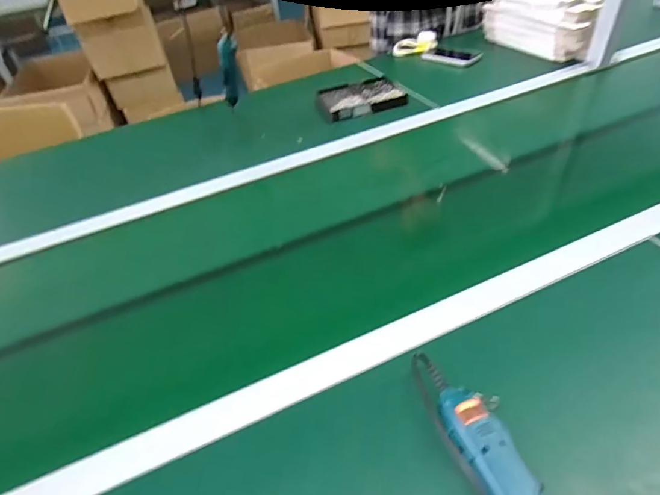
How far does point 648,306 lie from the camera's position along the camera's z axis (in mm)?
474

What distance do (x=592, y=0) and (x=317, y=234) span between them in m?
0.81

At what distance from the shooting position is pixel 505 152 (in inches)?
48.68

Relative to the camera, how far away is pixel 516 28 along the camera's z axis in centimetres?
103.6

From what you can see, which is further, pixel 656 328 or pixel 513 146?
pixel 513 146

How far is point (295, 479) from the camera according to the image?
15.36 inches

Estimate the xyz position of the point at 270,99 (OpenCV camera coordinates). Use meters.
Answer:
(-0.145, -0.359, 0.998)

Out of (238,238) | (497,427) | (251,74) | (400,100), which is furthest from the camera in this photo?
(251,74)

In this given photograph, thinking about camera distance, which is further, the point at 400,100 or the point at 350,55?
the point at 350,55

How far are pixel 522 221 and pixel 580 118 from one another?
11.63 inches

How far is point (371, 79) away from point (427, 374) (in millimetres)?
828

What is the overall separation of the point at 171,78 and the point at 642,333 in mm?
2546

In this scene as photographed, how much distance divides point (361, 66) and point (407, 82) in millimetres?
140

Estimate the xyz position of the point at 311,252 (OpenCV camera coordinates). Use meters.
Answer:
(-0.032, 0.009, 0.701)

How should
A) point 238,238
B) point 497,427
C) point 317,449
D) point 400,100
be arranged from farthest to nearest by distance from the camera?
point 238,238
point 400,100
point 317,449
point 497,427

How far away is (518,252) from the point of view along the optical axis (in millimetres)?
1033

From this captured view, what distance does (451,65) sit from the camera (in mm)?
1057

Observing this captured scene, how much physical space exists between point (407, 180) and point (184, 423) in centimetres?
106.8

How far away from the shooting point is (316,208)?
114.2cm

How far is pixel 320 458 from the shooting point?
40.0 centimetres

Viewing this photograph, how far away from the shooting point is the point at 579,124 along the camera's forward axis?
104.2 centimetres

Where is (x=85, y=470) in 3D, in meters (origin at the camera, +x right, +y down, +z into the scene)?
(-0.237, 0.217, 0.400)
